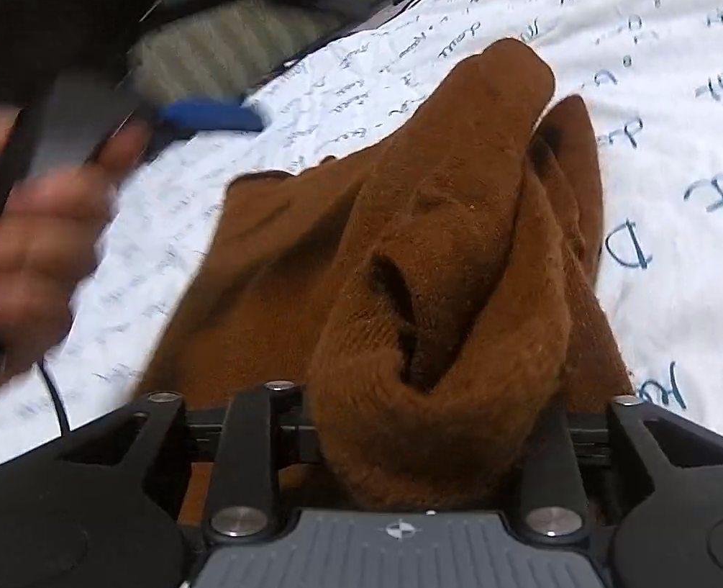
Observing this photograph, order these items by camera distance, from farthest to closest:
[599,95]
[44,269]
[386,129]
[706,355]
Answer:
[386,129]
[599,95]
[44,269]
[706,355]

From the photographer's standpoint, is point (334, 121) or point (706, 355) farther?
point (334, 121)

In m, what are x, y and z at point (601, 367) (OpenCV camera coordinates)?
(0.052, 0.017, 0.109)

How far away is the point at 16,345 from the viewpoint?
0.15 m

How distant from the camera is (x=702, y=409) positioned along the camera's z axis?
11.6 centimetres

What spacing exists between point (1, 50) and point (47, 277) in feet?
0.26

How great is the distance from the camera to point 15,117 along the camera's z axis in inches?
5.80

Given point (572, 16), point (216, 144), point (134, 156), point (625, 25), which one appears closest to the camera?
point (134, 156)

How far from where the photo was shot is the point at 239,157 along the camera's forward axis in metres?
0.58

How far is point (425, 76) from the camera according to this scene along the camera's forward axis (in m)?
0.43

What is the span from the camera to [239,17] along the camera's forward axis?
123.3 centimetres

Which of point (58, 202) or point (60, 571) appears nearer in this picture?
point (60, 571)

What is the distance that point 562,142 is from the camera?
18.2cm

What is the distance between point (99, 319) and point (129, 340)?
0.10 metres

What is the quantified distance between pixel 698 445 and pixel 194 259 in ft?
1.30

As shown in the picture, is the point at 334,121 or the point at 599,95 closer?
the point at 599,95

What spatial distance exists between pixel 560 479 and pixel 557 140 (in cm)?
14.8

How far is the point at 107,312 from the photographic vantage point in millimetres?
457

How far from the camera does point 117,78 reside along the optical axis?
0.18 m

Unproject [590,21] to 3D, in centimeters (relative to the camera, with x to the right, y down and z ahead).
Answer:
(15.6, -18.4, 31.0)

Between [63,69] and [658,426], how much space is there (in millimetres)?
204

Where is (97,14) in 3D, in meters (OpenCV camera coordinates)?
(-0.093, -0.093, 0.150)
